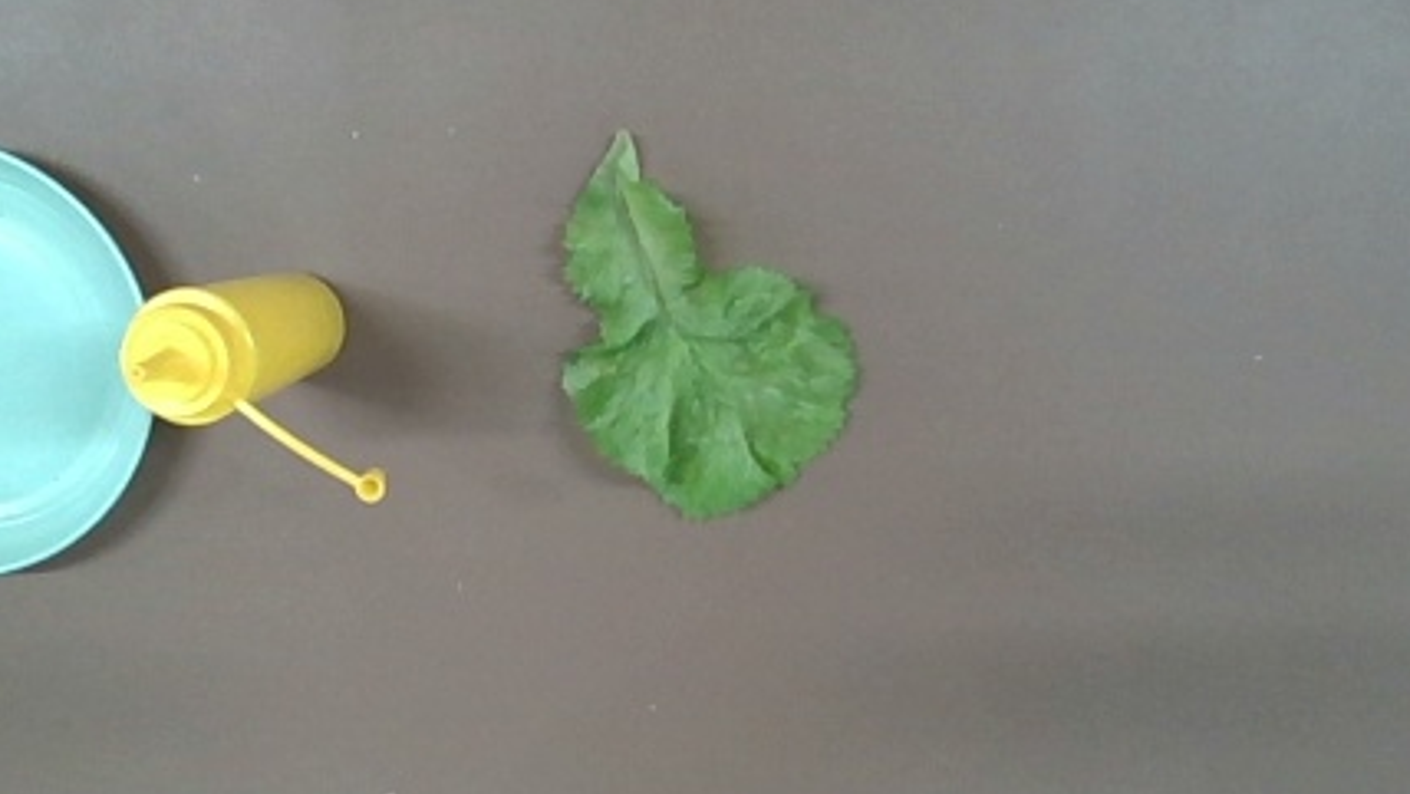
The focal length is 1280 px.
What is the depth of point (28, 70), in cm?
56.5
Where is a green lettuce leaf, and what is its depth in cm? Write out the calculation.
Position in the image: (703, 350)
Edge pixels: (560, 247), (809, 463)
Span in the image = √((809 - 560)² + (463 - 247)²) = 330 px
Physical span ≈ 14.7 cm
Distance from the camera = focal length × physical span / span in the image = 1280 × 14.7 / 330 = 57.0 cm
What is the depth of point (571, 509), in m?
0.586
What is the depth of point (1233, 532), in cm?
57.2
